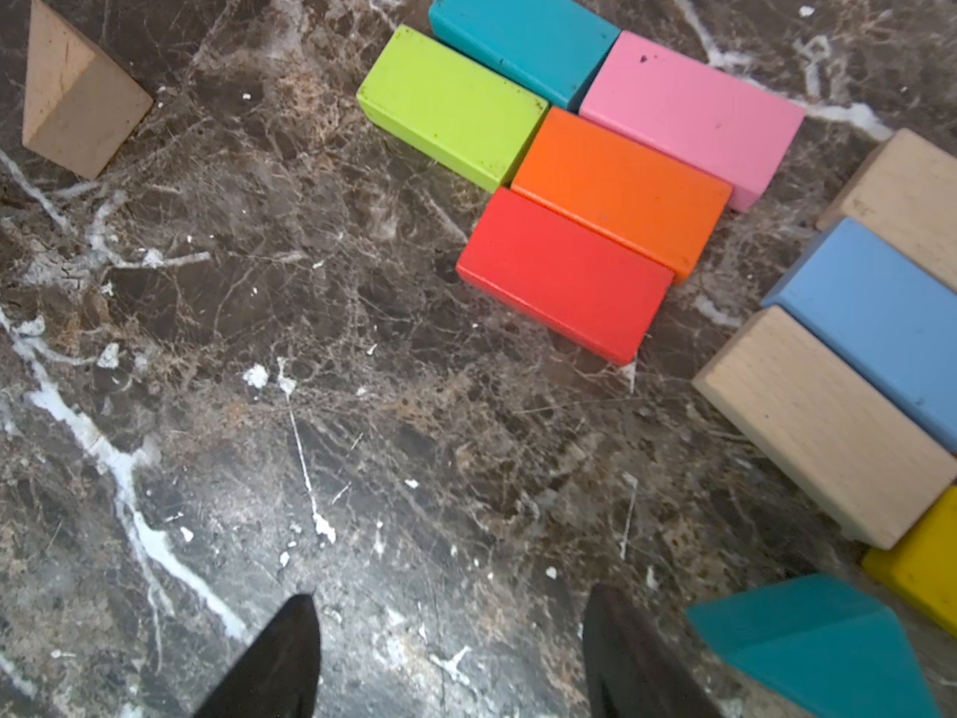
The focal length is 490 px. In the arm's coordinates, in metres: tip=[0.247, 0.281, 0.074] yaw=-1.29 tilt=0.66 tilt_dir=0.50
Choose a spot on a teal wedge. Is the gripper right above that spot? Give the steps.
Teal wedge: pixel (830, 659)
Going straight down, the gripper lands at: (489, 545)
Gap right in the picture ≈ 0.081 m
Gap up in the picture ≈ -0.014 m
Picture right, in the arm's axes = (cos(yaw), sin(yaw)) = (cos(-1.29), sin(-1.29)) = (0.277, -0.961)
Picture up, in the arm's axes = (-sin(yaw), cos(yaw)) = (0.961, 0.277)
Move = gap right * picture right + gap up * picture up = 0.081 * (0.277, -0.961) + (-0.014) * (0.961, 0.277) = (0.009, -0.082) m
New position = tip + move = (0.247, 0.281) + (0.009, -0.082) = (0.256, 0.199) m
Distance to move = sqrt(0.009^2 + (-0.082)^2) = 0.082 m
Lined up (within 0.02 m)? 0.082 >= 0.02, so no
